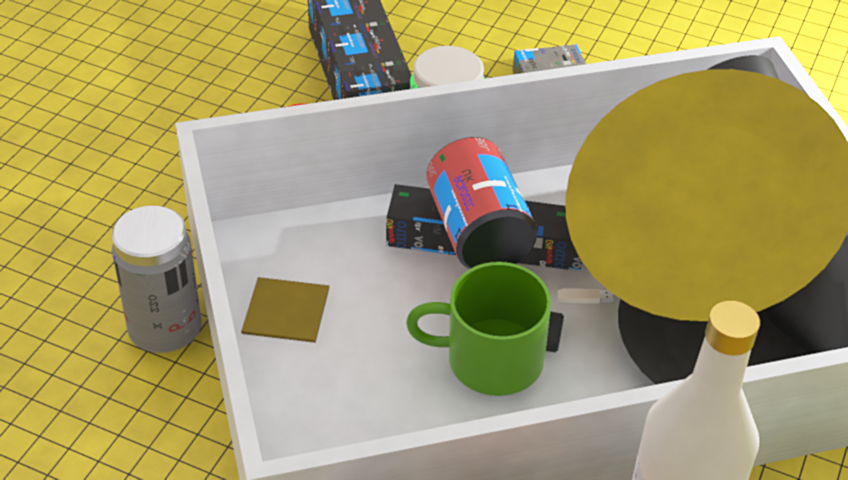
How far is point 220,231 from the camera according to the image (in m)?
1.279

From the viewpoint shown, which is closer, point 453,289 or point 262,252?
point 453,289

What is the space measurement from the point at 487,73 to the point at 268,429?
0.531 metres

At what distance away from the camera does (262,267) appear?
1.246 m

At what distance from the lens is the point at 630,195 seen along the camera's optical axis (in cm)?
118.5

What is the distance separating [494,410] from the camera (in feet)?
3.722

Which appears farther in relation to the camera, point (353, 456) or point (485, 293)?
point (485, 293)

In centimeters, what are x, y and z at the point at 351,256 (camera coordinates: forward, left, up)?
(126.0, 6.9, -1.6)

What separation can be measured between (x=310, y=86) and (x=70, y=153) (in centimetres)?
26.4

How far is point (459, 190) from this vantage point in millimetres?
1169

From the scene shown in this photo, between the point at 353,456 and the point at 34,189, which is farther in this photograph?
the point at 34,189

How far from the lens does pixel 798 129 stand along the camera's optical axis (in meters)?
1.158

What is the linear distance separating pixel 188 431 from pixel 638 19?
74.9 centimetres

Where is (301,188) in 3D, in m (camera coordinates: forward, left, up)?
(1.288, 0.118, 0.050)

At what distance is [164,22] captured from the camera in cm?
151.9

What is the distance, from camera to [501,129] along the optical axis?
130.1 centimetres

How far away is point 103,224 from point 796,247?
2.113 feet
